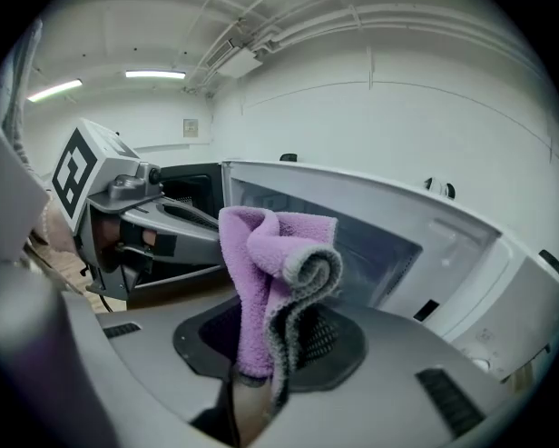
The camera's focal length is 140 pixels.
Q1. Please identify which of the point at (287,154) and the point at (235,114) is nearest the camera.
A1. The point at (287,154)

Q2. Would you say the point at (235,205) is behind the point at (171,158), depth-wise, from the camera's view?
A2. Nope

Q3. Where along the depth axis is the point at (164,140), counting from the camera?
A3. 2.77 m

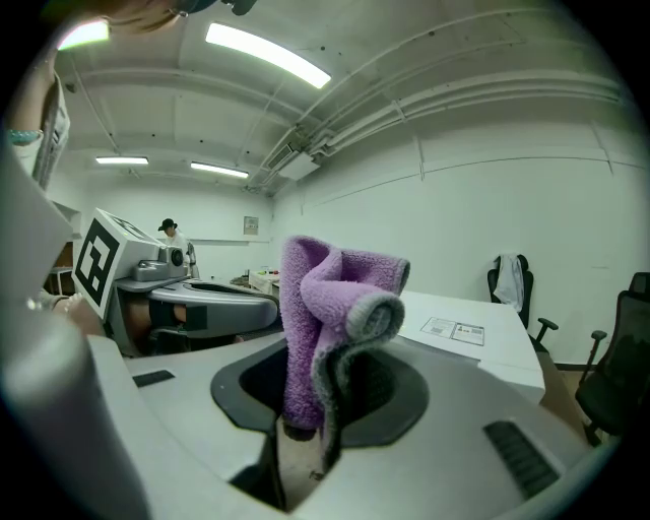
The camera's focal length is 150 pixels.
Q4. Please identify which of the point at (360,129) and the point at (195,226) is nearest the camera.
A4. The point at (360,129)

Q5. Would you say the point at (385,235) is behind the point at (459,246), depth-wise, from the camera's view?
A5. Yep

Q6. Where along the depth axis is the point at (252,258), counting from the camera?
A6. 4.47 m

